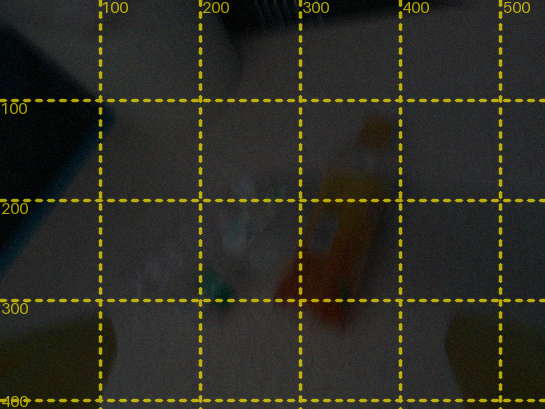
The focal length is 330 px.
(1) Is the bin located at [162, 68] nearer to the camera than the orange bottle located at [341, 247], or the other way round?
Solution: Pretty sure it's the orange bottle.
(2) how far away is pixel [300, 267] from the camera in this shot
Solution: About 26.0 cm.
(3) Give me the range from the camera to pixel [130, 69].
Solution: Roughly 42.4 cm.
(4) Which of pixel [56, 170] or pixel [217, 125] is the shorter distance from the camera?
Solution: It looks like pixel [217, 125] is nearer.
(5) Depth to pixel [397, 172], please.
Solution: I'd say 33.8 cm.
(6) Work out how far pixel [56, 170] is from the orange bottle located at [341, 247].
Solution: Around 64.3 cm, point to point.
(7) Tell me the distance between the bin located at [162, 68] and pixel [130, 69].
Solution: Best guess: 3.9 cm.
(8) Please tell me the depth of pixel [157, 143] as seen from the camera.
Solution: Close to 54.9 cm.
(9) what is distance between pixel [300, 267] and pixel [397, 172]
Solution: It's about 15.4 cm.
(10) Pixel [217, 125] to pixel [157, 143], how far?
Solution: Roughly 11.6 cm.
